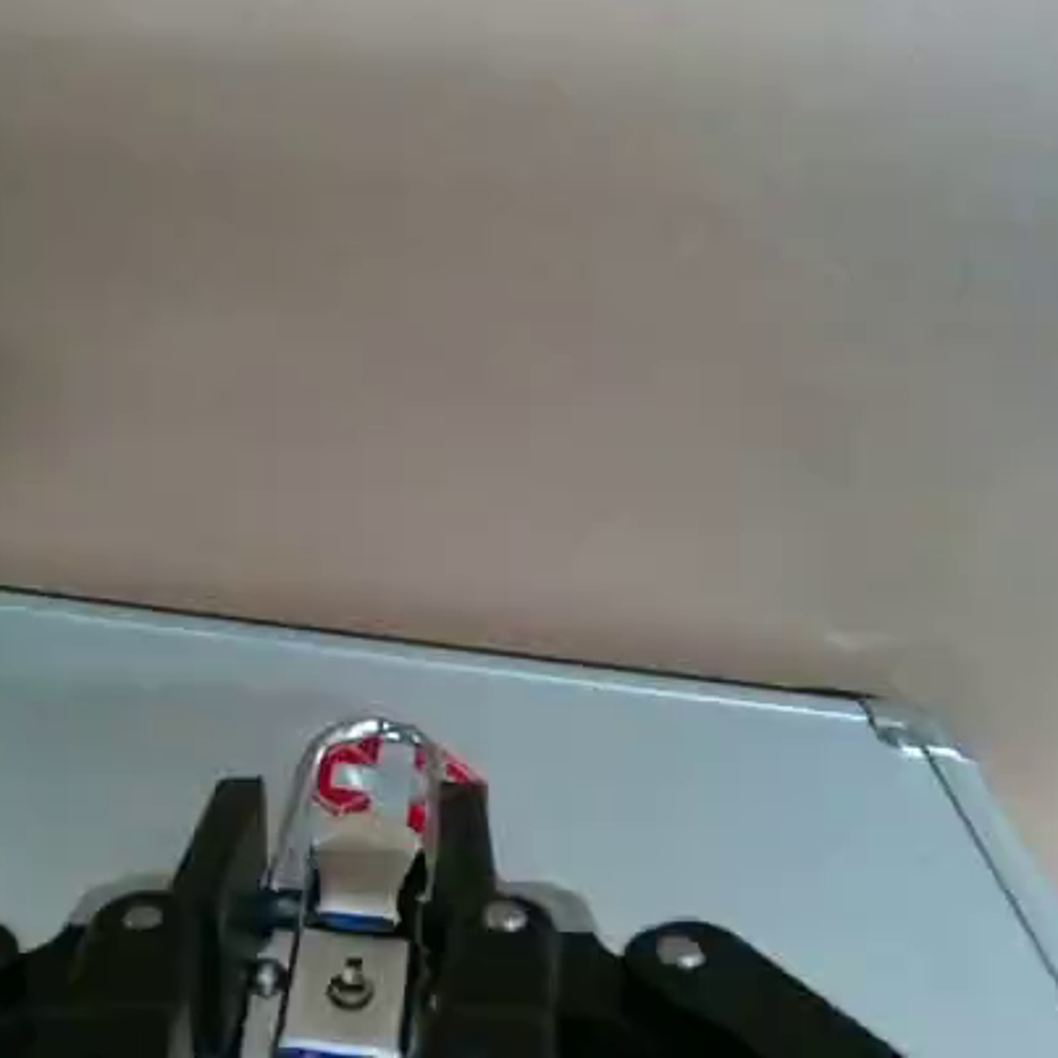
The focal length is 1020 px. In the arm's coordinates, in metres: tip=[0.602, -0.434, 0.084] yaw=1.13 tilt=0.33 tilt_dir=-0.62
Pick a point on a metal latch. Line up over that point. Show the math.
Metal latch: at (350, 909)
Going straight down, the gripper lands at: (355, 835)
Offset right in the picture ≈ 0.001 m
Offset up in the picture ≈ 0.000 m
Picture right, in the arm's axes = (cos(yaw), sin(yaw)) = (cos(1.13), sin(1.13)) = (0.427, 0.904)
Picture up, in the arm's axes = (-sin(yaw), cos(yaw)) = (-0.904, 0.427)
Move = offset right · picture right + offset up · picture up = 0.001 · (0.427, 0.904) + 0.000 · (-0.904, 0.427) = (0.000, 0.001) m
New position = tip + move = (0.602, -0.434) + (0.000, 0.001) = (0.602, -0.433) m
Length of the move = √(0.000² + 0.001²) = 0.001 m
Lined up to begin with (within 0.02 m)? 0.001 < 0.02, so yes
